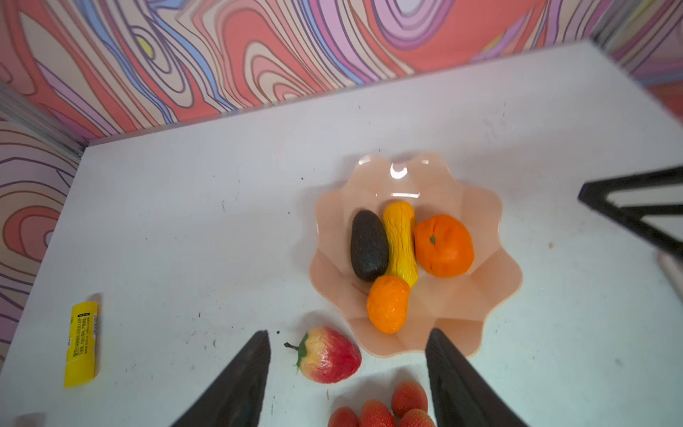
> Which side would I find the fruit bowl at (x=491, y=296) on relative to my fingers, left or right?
I'm going with right.
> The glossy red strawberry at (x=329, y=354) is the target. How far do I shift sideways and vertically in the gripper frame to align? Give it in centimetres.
It's 1.3 cm left and 16.6 cm down in the gripper's frame.
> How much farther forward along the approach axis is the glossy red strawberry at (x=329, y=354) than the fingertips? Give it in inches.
4.3 in along the approach axis.
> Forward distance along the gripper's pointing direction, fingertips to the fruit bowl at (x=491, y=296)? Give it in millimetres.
It's 140 mm.
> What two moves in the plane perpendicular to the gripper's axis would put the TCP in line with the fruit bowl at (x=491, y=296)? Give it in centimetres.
The alignment correction needed for the fruit bowl at (x=491, y=296) in gripper coordinates is 17.2 cm right and 11.7 cm down.
